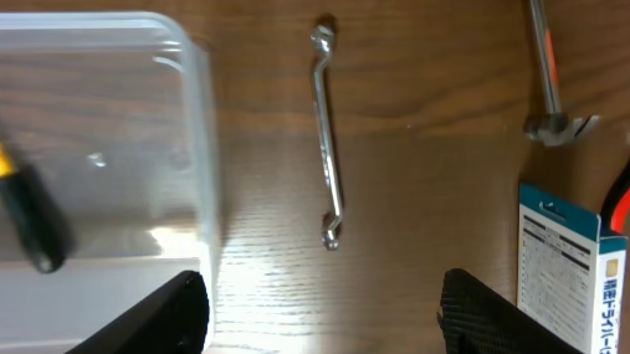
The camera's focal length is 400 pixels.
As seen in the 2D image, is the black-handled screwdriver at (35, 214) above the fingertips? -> Yes.
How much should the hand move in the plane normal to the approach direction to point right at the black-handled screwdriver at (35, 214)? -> 20.5cm left, 8.8cm down.
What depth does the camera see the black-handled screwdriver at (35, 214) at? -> 29.0cm.
